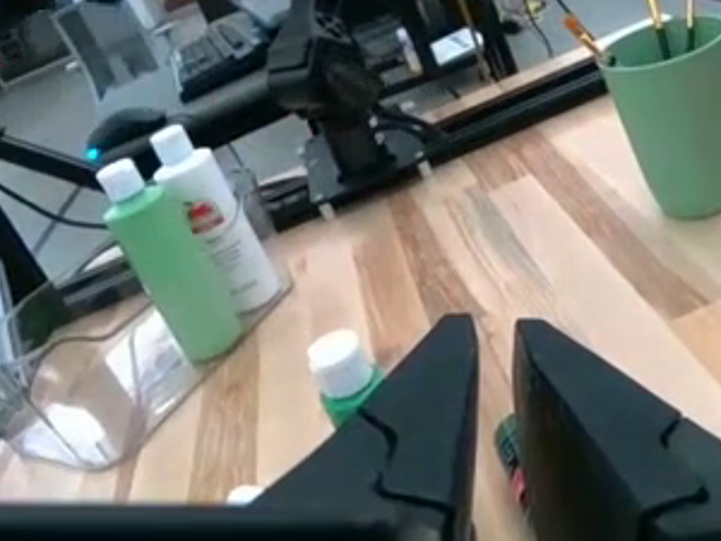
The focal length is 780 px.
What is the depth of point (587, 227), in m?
0.592
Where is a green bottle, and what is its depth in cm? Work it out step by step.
Pixel: (147, 222)
Opposite edges: (111, 165), (224, 349)
Size in pixels = sqrt((224 - 111)**2 + (349 - 165)**2) = 216 px
Real size ~ 16.7 cm
Depth = focal length * real size / size in pixels = 780 * 16.7 / 216 = 60.3 cm
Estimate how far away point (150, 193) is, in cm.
57.5
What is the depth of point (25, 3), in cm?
53.1
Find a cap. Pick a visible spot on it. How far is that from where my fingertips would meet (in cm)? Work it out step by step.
Where the fingertips would meet: at (503, 351), depth ~ 10.9 cm
Cap: at (340, 359), depth ~ 37.6 cm
Forward = object depth - fingertip depth = 37.6 - 10.9 = 26.7 cm
Right of the fingertips ~ -5.2 cm
Down from the fingertips ~ 5.0 cm
Total distance = sqrt(forward**2 + right**2 + down**2) = sqrt(26.7**2 + (-5.2)**2 + 5.0**2) = 27.7 cm
